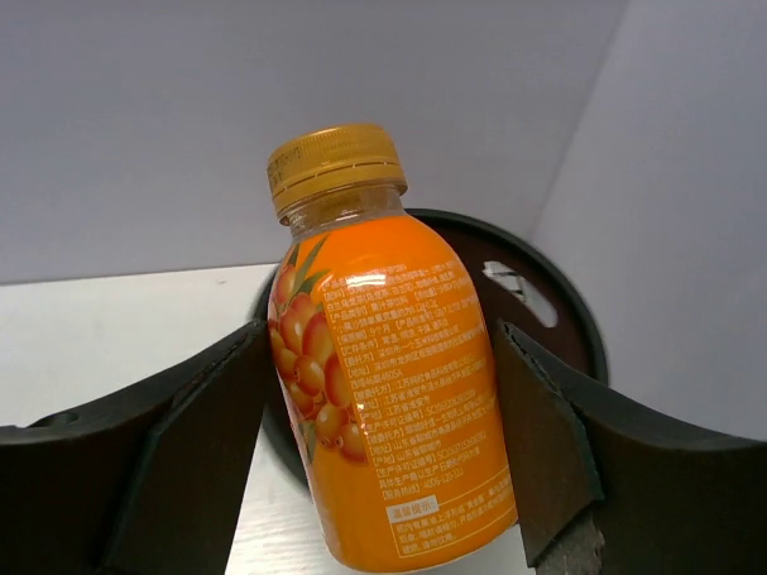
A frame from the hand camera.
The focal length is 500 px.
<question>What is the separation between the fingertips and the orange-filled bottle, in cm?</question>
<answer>From the end effector fingertips to the orange-filled bottle it is 3.5 cm.</answer>
